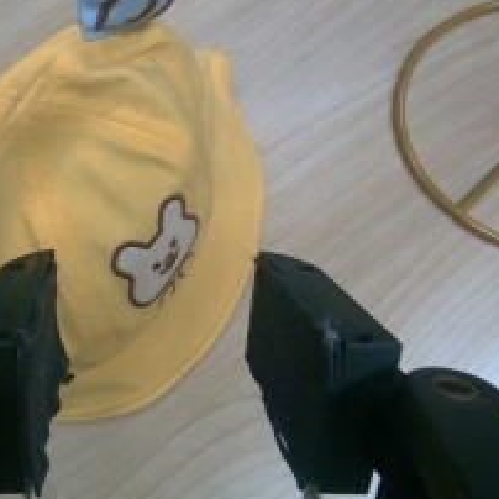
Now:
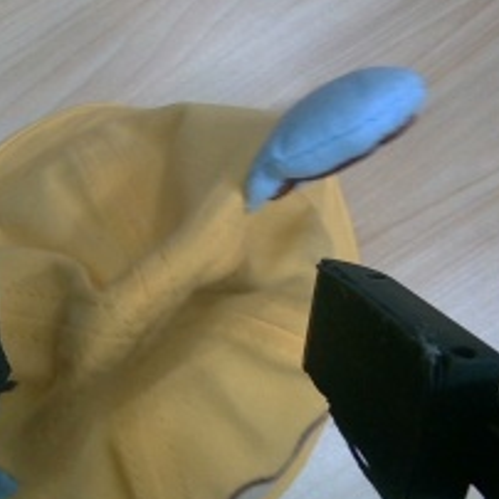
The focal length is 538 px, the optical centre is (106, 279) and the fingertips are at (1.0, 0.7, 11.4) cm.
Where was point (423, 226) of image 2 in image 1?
[313, 135]
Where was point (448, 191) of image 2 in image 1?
[331, 108]
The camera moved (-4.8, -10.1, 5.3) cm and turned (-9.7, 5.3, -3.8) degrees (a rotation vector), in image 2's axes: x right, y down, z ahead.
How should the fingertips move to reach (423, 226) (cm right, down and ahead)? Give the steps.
In image 1: (313, 135)
Lens distortion: small
Without the rotation = (313, 135) rotated by (9.7, -5.3, 3.8) degrees = (280, 52)
Disparity in y = 52 - 226 = -174 px
Pixels from centre = 52 - 279 = -227 px
Depth = (focal length * move down - pixels from centre * move ahead) / disparity = (538 * (-10.1) - (-227) * 5.3) / (-174) = (-5433.8 - (-1203.1)) / (-174) = -4230.7 / (-174) = 24.3 cm
Right of the camera: about 14.5 cm
Down from the camera: about -2.5 cm
Offset = (right, down, depth) - fingertips = (14.5, -2.5, 24.3) - (1.0, 0.7, 11.4) = (13.5, -3.2, 12.9) cm
Would closing now pinch that exact spot? no
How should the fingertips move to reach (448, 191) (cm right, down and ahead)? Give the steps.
In image 1: (331, 108)
Lens distortion: small
Without the rotation = (331, 108) rotated by (9.7, -5.3, 3.8) degrees = (302, 24)
Disparity in y = 24 - 191 = -167 px
Pixels from centre = 24 - 279 = -255 px
Depth = (focal length * move down - pixels from centre * move ahead) / disparity = (538 * (-10.1) - (-255) * 5.3) / (-167) = (-5433.8 - (-1351.5)) / (-167) = -4082.3 / (-167) = 24.4 cm
Right of the camera: about 15.7 cm
Down from the camera: about -4.1 cm
Offset = (right, down, depth) - fingertips = (15.7, -4.1, 24.4) - (1.0, 0.7, 11.4) = (14.7, -4.8, 13.0) cm
Would closing now pinch that exact spot? no
